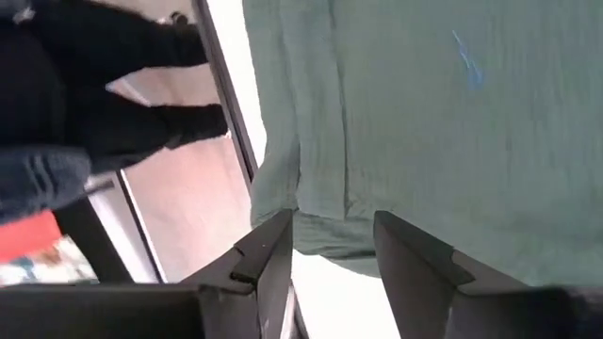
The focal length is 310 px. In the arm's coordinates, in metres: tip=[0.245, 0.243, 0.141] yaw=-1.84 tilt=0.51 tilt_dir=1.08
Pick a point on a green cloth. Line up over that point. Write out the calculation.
Green cloth: pixel (428, 145)
Where the gripper would land: (406, 155)
Offset right in the picture ≈ 0.014 m
Offset up in the picture ≈ 0.009 m
Picture right, in the arm's axes = (cos(yaw), sin(yaw)) = (cos(-1.84), sin(-1.84)) = (-0.266, -0.964)
Picture up, in the arm's axes = (-sin(yaw), cos(yaw)) = (0.964, -0.266)
Move = offset right * picture right + offset up * picture up = 0.014 * (-0.266, -0.964) + 0.009 * (0.964, -0.266) = (0.005, -0.016) m
Target = tip + move = (0.245, 0.243) + (0.005, -0.016) = (0.250, 0.227) m
Distance to move = sqrt(0.005^2 + (-0.016)^2) = 0.017 m
Lined up to begin with (within 0.02 m)? 0.017 < 0.02, so yes
